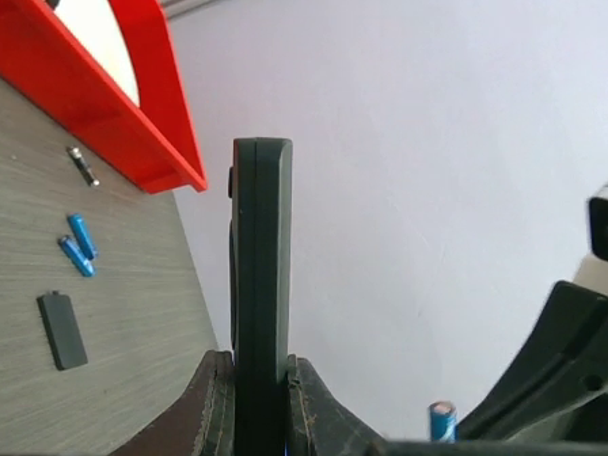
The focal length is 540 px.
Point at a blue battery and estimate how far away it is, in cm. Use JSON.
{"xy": [68, 244], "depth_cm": 43.9}
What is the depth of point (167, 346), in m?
0.609
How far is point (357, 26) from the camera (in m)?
0.818
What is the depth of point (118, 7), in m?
0.705
